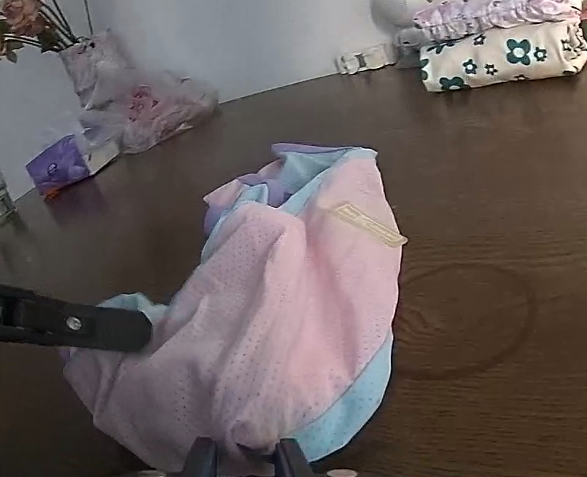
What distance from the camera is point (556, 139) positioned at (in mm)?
352

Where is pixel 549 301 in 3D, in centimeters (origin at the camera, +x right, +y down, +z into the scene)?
(10.8, 2.3, 21.1)

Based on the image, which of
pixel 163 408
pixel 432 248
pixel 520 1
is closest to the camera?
pixel 163 408

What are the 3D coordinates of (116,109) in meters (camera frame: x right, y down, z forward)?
(-0.323, -0.248, 0.963)

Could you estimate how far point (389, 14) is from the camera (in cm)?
71.3

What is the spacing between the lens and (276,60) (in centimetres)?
92.6

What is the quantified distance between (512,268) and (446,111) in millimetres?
281

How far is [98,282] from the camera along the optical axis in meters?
0.421

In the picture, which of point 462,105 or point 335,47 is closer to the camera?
point 462,105

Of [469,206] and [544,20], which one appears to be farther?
[544,20]

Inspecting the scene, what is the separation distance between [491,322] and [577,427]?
0.221 ft

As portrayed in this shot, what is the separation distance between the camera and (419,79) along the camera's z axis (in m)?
0.639

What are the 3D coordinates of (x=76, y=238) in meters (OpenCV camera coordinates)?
(-0.237, -0.004, 0.568)

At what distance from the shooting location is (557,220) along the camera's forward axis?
26.3 centimetres

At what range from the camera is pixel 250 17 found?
0.902 meters

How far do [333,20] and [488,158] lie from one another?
55.4cm

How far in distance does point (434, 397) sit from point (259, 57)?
849 mm

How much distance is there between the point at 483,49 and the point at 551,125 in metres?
0.153

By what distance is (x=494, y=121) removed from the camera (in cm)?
42.1

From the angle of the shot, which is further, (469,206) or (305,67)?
(305,67)

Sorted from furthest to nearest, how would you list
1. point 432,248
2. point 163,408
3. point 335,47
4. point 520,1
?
point 335,47
point 520,1
point 432,248
point 163,408

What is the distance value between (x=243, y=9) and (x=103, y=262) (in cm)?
61.7

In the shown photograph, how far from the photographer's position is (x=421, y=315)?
0.771 feet
